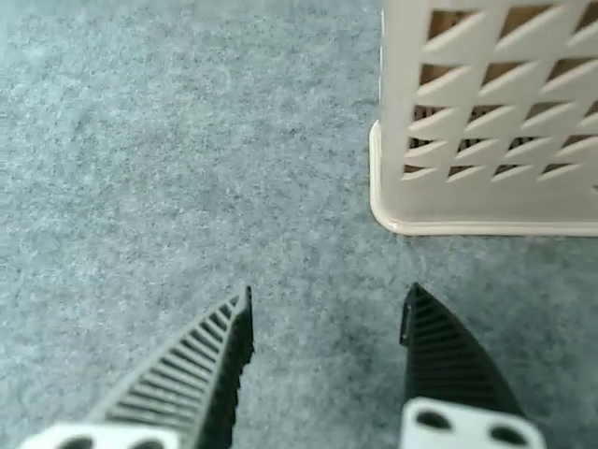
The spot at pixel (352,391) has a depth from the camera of 16.3 centimetres.
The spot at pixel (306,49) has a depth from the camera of 24.5 centimetres.
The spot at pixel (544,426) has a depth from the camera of 14.9 centimetres.
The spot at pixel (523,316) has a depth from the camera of 16.6 centimetres.
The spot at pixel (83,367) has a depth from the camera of 18.2 centimetres.
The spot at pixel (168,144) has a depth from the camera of 22.8 centimetres.
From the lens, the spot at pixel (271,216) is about 20.1 centimetres away.
